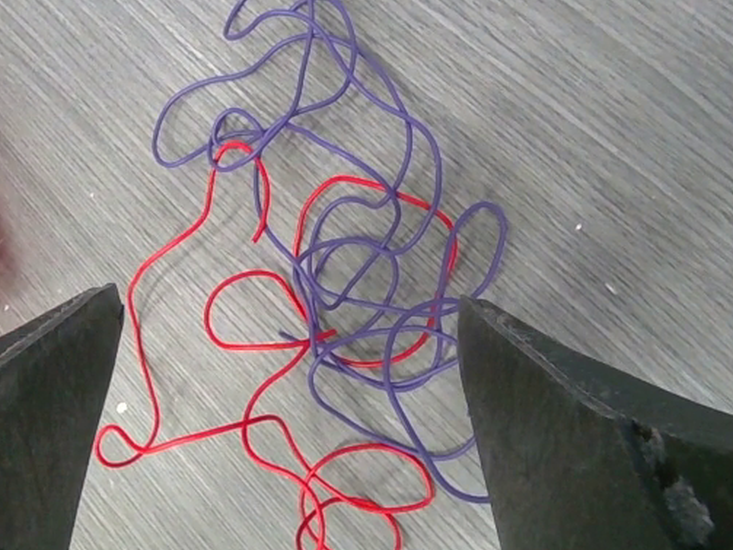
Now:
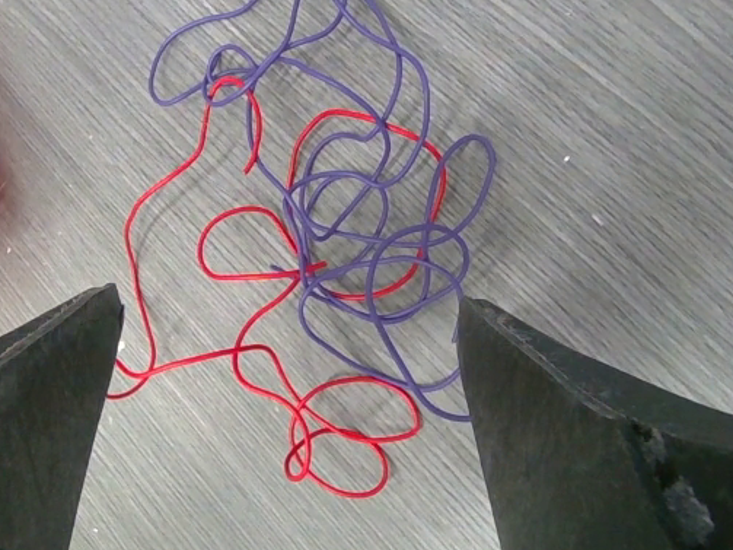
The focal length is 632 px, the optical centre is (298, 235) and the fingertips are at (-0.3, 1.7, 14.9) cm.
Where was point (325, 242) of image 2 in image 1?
[335, 310]
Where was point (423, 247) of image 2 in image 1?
[435, 316]
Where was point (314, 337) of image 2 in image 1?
[322, 404]
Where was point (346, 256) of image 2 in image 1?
[356, 321]
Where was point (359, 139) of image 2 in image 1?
[368, 205]
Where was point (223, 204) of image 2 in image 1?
[229, 267]
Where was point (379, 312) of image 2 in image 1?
[391, 380]
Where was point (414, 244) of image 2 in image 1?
[426, 313]
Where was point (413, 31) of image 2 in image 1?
[421, 97]
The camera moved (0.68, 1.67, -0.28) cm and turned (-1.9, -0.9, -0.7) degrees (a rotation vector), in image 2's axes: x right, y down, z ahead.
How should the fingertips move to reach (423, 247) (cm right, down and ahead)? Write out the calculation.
Match in image 1: (435, 316)
Lens distortion: small
Without the rotation = (435, 316) rotated by (1.9, 0.9, 0.7) degrees = (444, 297)
Parallax in y = 297 - 247 = 50 px
Pixels from centre = 297 - 235 = 62 px
Depth = (focal length × move down - pixels from centre × move ahead) / parallax = (632 × 1.67 - 62 × (-0.28)) / 50 = (1055.44 - (-17.36)) / 50 = 1072.8 / 50 = 21.5 cm
Right of the camera = (x - centre x) × depth / focal length = (423 - 298) × 21.5 / 632 = 4.3 cm
Down from the camera = (y - centre y) × depth / focal length = (247 - 235) × 21.5 / 632 = 0.4 cm
Offset = (right, down, depth) - fingertips = (4.3, 0.4, 21.5) - (-0.3, 1.7, 14.9) = (4.6, -1.3, 6.6) cm
Between the fingers? no
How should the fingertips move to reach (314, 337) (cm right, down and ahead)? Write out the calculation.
Match in image 1: (322, 404)
Lens distortion: small
Without the rotation = (322, 404) rotated by (1.9, 0.9, 0.7) degrees = (330, 382)
Parallax in y = 382 - 337 = 45 px
Pixels from centre = 382 - 235 = 147 px
Depth = (focal length × move down - pixels from centre × move ahead) / parallax = (632 × 1.67 - 147 × (-0.28)) / 45 = (1055.44 - (-41.16)) / 45 = 1096.6 / 45 = 24.4 cm
Right of the camera = (x - centre x) × depth / focal length = (314 - 298) × 24.4 / 632 = 0.6 cm
Down from the camera = (y - centre y) × depth / focal length = (337 - 235) × 24.4 / 632 = 3.9 cm
Offset = (right, down, depth) - fingertips = (0.6, 3.9, 24.4) - (-0.3, 1.7, 14.9) = (0.9, 2.2, 9.5) cm
Between the fingers? no
